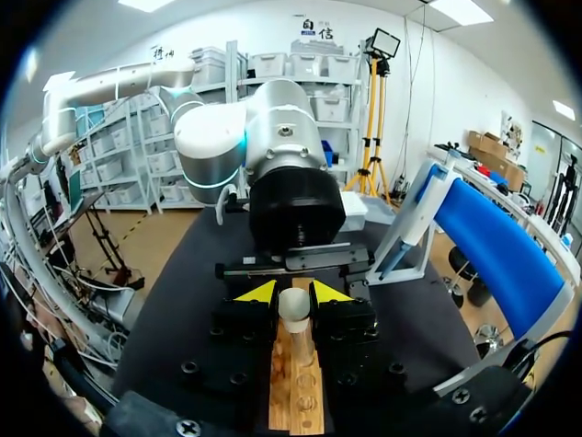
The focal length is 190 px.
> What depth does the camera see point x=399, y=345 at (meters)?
That's 0.247m.
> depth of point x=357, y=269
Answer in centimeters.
It's about 16.2cm away.
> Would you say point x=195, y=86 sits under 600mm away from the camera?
No
